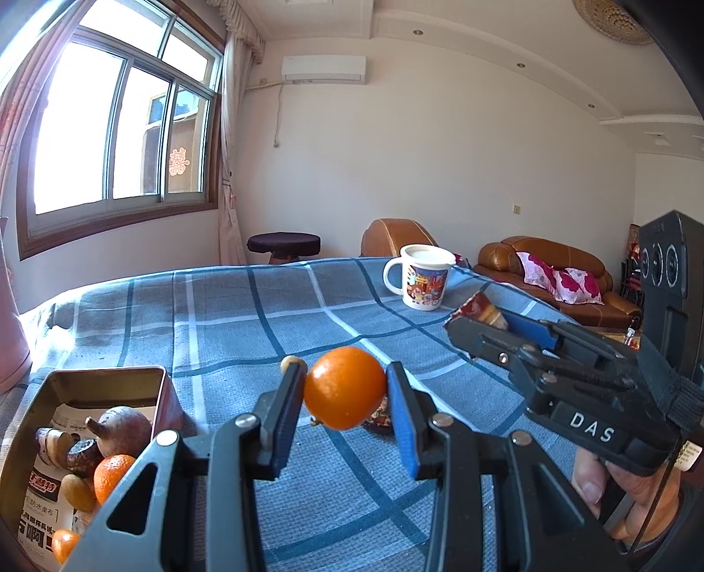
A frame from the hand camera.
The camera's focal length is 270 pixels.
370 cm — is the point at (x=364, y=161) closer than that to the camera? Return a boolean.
true
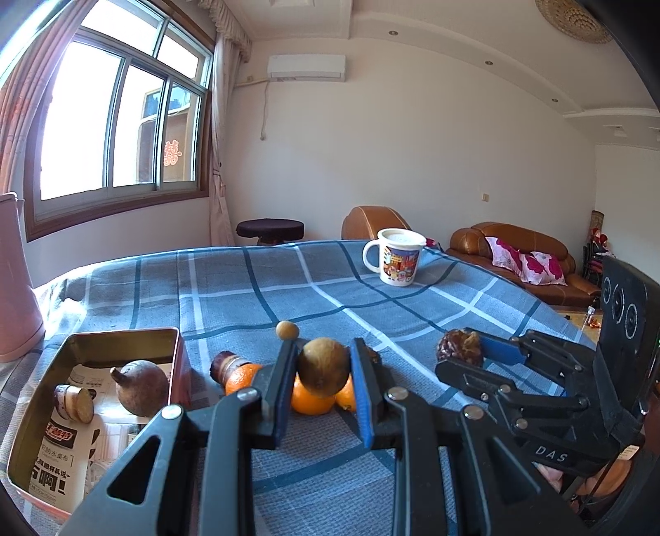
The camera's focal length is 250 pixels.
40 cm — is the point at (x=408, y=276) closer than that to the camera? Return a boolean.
false
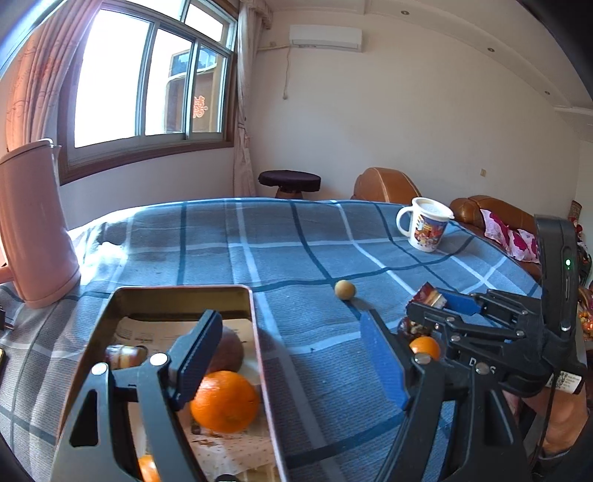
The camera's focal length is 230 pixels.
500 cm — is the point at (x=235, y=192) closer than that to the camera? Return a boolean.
true
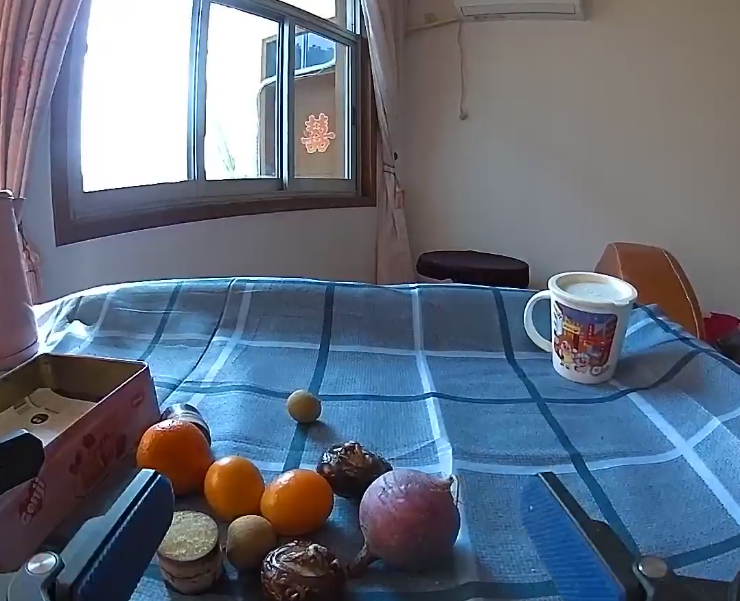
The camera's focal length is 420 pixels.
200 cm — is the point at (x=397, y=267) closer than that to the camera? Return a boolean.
false
